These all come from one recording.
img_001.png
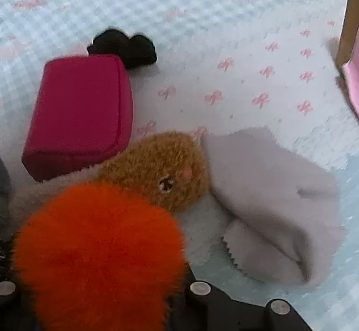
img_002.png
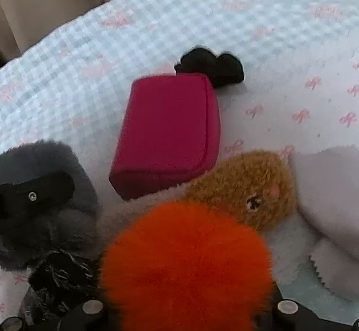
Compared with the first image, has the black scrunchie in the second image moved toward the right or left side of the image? Right.
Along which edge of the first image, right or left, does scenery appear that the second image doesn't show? Right.
